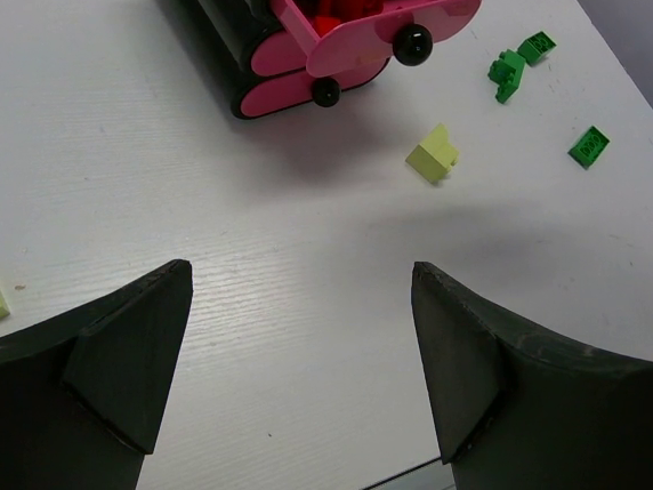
Which direction, left or right as seen in the image, should the pale yellow lego at (434, 155) be nudged to get it closer to the green brick at (589, 147)? -> right
Sweeping your gaze from the left side of the picture, which of the green brick at (589, 147) or the pale yellow lego at (434, 155) would you notice later? -> the green brick
